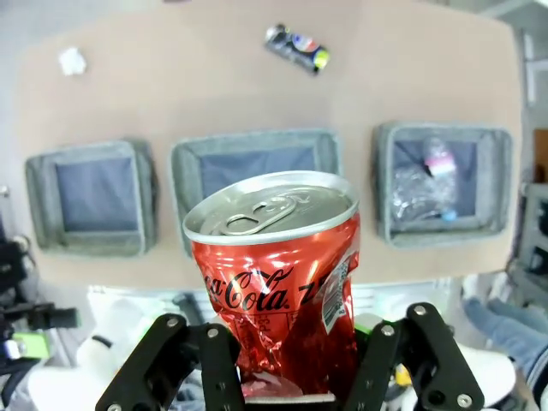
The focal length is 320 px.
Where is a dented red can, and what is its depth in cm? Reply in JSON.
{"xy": [274, 265], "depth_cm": 9.7}
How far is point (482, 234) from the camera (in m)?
0.549
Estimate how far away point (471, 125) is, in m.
0.481
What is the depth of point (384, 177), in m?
0.511
